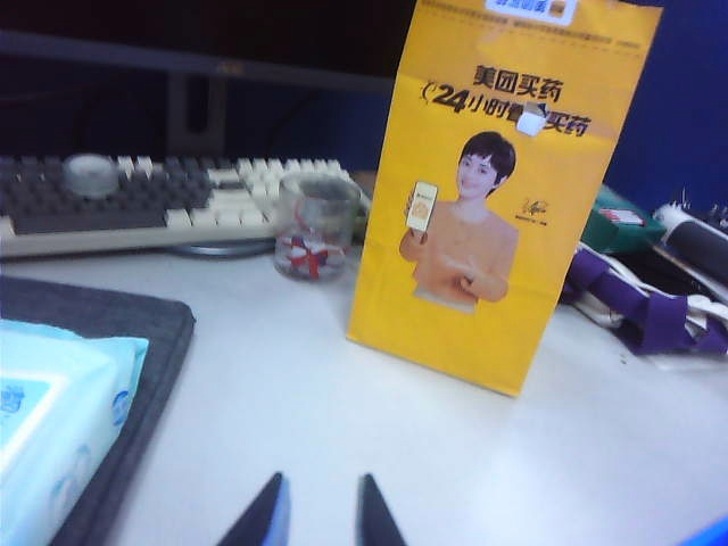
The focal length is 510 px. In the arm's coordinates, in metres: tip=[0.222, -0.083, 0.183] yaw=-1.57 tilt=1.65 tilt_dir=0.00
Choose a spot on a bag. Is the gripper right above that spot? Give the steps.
Bag: pixel (489, 205)
Spot straight below the gripper: below the image
Error right in the image ~ 0.092 m
Error up in the image ~ 0.279 m
Image right, in the arm's axes = (cos(yaw), sin(yaw)) = (cos(-1.57), sin(-1.57)) = (0.001, -1.000)
Image up, in the arm's axes = (-sin(yaw), cos(yaw)) = (1.000, 0.001)
Move = error right * image right + error up * image up = 0.092 * (0.001, -1.000) + 0.279 * (1.000, 0.001) = (0.279, -0.092) m
New position = tip + move = (0.222, -0.083) + (0.279, -0.092) = (0.501, -0.175) m
Length of the move = sqrt(0.279**2 + (-0.092)**2) = 0.294 m
Lined up (within 0.02 m)? 0.294 >= 0.02, so no
